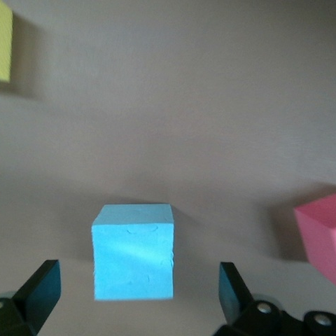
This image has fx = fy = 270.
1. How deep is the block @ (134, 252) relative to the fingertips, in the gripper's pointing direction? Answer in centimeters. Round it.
4 centimeters
